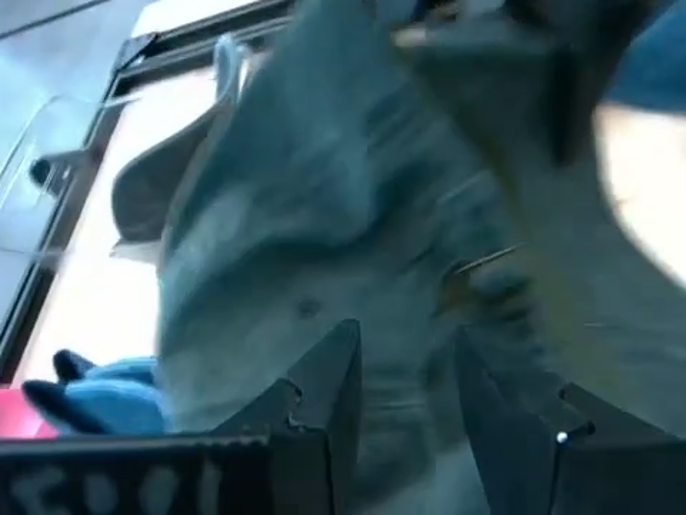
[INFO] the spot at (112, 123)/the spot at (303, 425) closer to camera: The spot at (303, 425)
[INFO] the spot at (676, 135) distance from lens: 31 cm
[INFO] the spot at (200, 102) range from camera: 55 cm
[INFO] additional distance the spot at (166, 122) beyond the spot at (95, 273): 7 cm
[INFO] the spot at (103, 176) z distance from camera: 55 cm
